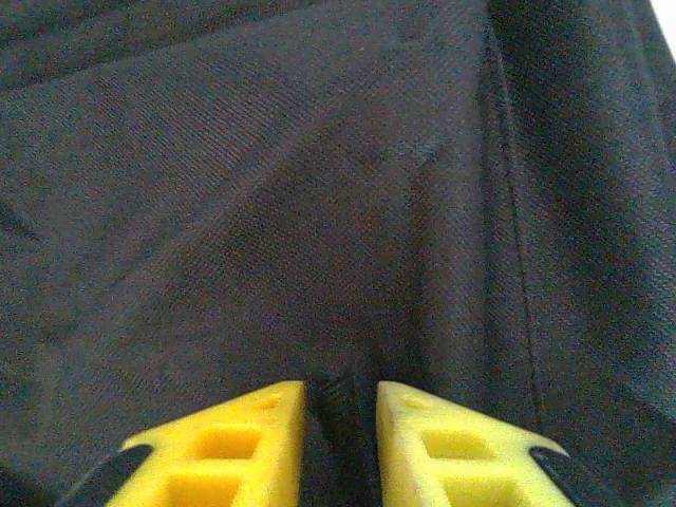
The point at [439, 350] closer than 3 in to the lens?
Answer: No.
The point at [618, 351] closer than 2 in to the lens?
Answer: No.
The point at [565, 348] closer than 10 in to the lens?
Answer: Yes.
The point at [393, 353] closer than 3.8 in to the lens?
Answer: No.
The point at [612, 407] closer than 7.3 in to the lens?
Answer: Yes.
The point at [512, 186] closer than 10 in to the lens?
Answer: Yes.
